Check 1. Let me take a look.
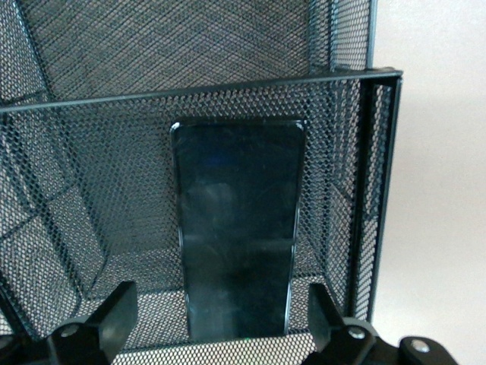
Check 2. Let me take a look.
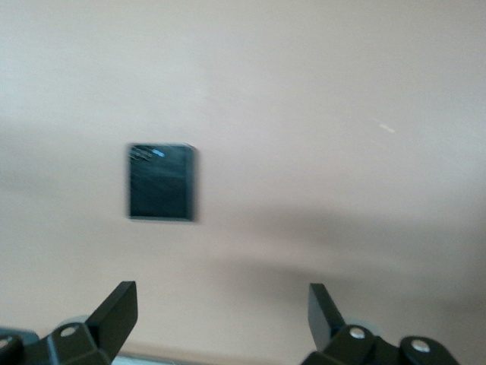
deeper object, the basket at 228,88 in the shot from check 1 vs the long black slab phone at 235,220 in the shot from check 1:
The long black slab phone.
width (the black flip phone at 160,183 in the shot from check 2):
7.9 cm.
